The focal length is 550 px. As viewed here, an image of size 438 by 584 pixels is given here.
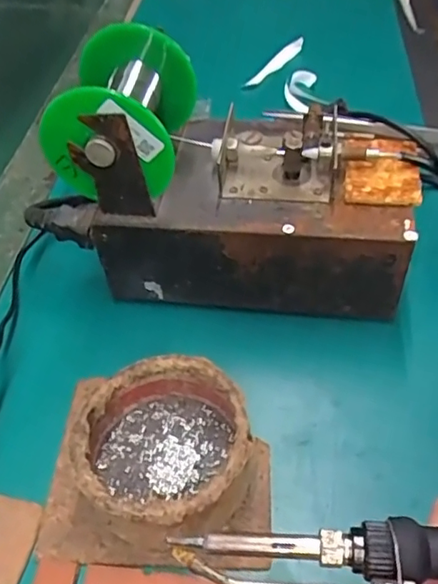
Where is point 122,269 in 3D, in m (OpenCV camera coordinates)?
(-0.059, -0.014, 0.338)

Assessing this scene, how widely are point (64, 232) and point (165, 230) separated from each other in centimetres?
7.2

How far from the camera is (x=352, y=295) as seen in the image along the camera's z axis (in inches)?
12.85

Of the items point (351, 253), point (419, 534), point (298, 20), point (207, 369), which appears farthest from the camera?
point (298, 20)

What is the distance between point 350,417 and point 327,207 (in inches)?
4.57

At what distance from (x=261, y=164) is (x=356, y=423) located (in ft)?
0.53

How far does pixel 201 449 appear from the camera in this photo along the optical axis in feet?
0.93

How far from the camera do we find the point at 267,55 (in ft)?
2.50

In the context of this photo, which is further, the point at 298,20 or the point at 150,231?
the point at 298,20

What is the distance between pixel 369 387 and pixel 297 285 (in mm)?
72

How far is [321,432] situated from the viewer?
11.53 inches

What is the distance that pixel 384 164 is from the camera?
320 mm

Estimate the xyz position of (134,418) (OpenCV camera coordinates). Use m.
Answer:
(-0.046, 0.069, 0.301)

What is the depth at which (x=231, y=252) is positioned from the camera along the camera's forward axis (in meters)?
0.31

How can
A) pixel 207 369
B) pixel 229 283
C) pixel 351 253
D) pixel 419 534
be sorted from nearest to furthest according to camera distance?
pixel 419 534
pixel 207 369
pixel 351 253
pixel 229 283

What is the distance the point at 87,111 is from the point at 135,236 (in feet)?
0.24

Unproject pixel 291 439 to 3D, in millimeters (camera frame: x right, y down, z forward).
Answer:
(39, 78, 292)

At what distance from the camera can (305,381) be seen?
318mm

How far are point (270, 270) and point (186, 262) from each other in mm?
49

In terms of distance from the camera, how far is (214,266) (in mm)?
323

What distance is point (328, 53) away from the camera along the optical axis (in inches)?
27.00

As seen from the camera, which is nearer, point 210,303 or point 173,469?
point 173,469
